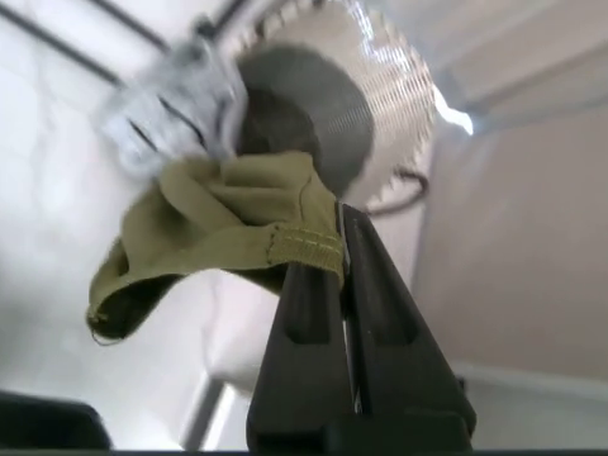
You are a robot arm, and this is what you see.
Query: What's the camera's distance to the point at (41, 120)? Reply in plain English.
Result: The point at (41, 120) sits 0.8 m from the camera.
Query: For the point at (603, 103) and the point at (52, 360), which is farther from the camera? Reply in plain English.
Result: Given the point at (603, 103) and the point at (52, 360), the farther one from the lens is the point at (603, 103).
Query: How far does the camera sit from the point at (483, 46)? Reply in plain English.
Result: The distance between the lens and the point at (483, 46) is 1.3 m.
Query: Distance of the point at (494, 23) from the lens? Reply in plain English.
Result: The point at (494, 23) is at a depth of 1.2 m.
Query: Tell me if the point at (478, 217) is beyond 2.5 m from the camera.
Result: Nope
Query: Give me the direct distance from the point at (478, 217) to the point at (41, 120). Reply in plain English.
Result: Measured point to point, the point at (478, 217) and the point at (41, 120) are 1.2 m apart.
Query: What is the Euclidean distance between the point at (52, 360) and the point at (494, 23)? Reply in plain English.
Result: The straight-line distance between the point at (52, 360) and the point at (494, 23) is 1.4 m.
